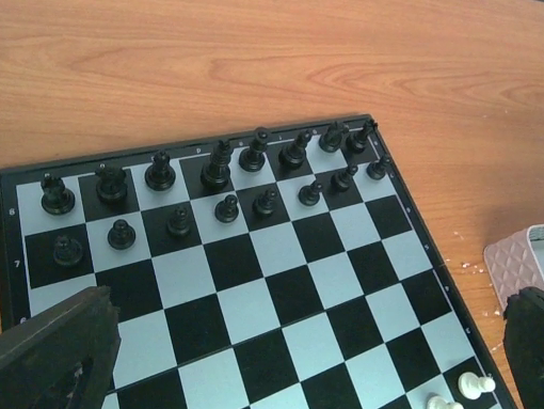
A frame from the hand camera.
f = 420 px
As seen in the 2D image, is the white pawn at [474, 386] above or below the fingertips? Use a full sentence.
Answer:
The white pawn at [474, 386] appears below the fingertips in the 2D image.
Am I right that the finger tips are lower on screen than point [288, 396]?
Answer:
No.
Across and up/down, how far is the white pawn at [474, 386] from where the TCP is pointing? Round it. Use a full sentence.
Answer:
To center the white pawn at [474, 386] on the tool axis, the gripper moves 11 centimeters right and 17 centimeters down.
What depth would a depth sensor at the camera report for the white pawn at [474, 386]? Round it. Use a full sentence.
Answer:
Seen from the camera, the white pawn at [474, 386] lies at a depth of 27 centimeters.
